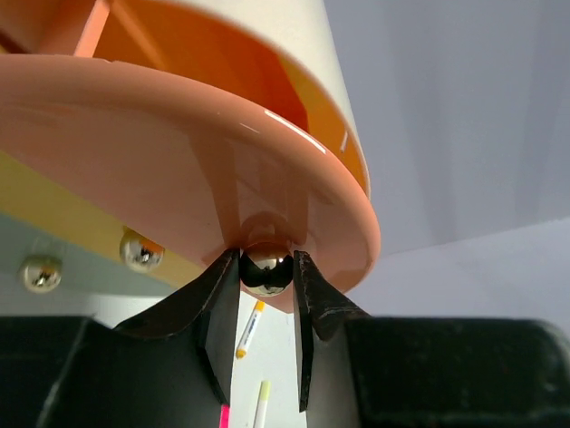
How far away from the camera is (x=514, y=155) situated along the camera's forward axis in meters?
0.728

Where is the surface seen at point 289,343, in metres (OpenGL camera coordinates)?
(0.008, -0.246, -0.674)

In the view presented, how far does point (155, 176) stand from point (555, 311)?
97.2 cm

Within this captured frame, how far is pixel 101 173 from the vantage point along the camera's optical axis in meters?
0.114

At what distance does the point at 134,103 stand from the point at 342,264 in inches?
4.67

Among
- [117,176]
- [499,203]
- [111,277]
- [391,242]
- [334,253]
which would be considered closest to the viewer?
[117,176]

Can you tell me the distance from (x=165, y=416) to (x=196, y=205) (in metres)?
0.079

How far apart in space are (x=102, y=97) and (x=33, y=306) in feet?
0.787

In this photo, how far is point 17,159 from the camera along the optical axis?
4.21 inches

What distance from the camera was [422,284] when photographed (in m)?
0.953

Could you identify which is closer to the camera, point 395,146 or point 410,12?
point 410,12

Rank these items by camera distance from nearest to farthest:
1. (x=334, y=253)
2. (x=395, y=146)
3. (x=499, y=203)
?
1. (x=334, y=253)
2. (x=395, y=146)
3. (x=499, y=203)

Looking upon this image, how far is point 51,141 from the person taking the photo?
10.0 centimetres

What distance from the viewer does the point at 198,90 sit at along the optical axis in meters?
0.089

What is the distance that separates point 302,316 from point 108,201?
0.087 metres

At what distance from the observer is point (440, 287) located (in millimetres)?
928

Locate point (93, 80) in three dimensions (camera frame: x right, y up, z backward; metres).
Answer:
(-0.045, 0.031, -0.083)

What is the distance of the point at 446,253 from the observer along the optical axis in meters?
0.971

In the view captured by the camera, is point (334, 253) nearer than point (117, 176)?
No

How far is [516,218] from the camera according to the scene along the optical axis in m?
0.901

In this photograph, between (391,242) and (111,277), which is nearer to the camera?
(111,277)

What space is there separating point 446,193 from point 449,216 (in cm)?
9.9

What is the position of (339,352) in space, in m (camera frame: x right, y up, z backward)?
(0.007, -0.017, -0.044)
